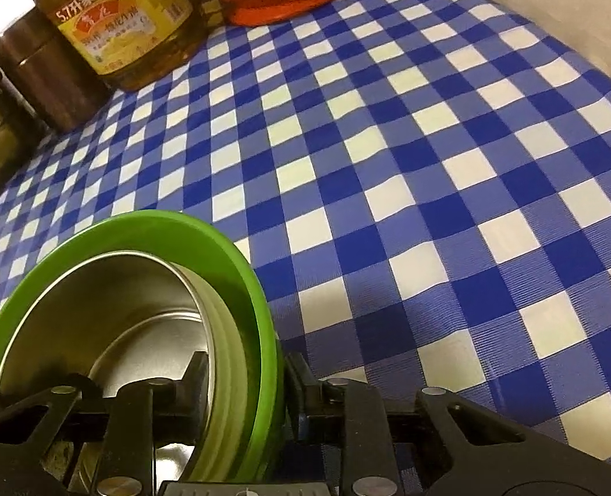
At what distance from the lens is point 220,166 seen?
0.357 metres

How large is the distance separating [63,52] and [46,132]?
6.64 inches

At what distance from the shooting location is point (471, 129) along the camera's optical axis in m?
0.276

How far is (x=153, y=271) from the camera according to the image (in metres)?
0.153

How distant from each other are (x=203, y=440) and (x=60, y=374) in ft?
0.321

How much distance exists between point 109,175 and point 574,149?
0.430 meters

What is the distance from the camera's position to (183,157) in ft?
1.276

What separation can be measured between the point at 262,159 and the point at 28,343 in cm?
23.5

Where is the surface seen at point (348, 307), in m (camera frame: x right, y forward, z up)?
(0.024, 0.236, -0.032)

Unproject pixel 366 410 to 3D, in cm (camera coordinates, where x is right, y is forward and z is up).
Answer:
(1.3, 8.5, -3.3)

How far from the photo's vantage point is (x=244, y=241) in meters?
0.296

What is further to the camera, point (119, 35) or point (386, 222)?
point (119, 35)

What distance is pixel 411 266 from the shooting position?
236mm

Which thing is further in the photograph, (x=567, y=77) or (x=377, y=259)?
(x=567, y=77)

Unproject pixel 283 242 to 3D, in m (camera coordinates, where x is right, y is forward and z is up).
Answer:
(-0.014, 0.281, 0.003)

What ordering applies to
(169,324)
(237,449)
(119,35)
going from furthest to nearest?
(119,35)
(169,324)
(237,449)

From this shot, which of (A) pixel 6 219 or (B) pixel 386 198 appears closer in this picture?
(B) pixel 386 198

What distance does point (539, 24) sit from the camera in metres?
0.319

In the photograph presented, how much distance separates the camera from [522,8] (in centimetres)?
33.1

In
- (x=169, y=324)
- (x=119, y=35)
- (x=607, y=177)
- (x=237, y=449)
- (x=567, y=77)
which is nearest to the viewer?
(x=237, y=449)

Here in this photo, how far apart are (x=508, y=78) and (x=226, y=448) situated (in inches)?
12.49

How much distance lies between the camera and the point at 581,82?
0.260 metres

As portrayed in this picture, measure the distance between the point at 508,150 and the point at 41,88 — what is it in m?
0.601
